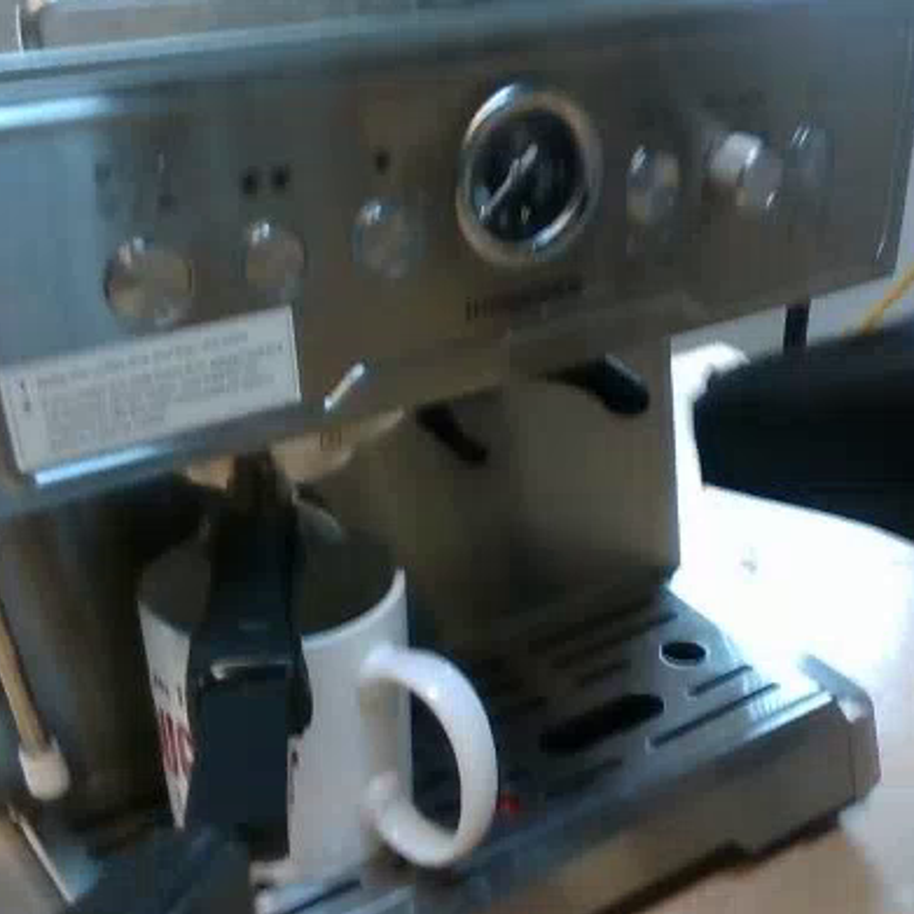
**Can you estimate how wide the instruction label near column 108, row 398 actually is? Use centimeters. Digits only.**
2.3

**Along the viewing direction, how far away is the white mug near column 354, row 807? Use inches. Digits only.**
17.6

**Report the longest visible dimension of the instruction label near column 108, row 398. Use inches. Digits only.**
2.7

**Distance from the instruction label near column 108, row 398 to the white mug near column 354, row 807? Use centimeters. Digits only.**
17.2

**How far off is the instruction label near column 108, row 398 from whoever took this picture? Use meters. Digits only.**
0.321

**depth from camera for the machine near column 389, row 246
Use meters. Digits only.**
0.350

